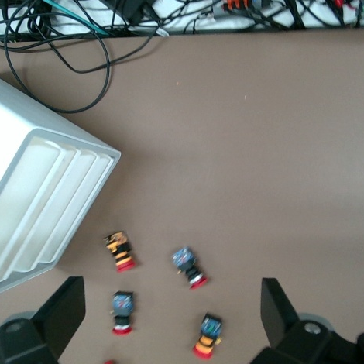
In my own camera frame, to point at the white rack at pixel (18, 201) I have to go up.
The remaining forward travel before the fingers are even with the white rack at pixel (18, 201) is 0.239 m.
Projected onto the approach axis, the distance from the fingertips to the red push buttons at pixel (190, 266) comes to 0.396 m.
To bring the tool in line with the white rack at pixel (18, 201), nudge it left.
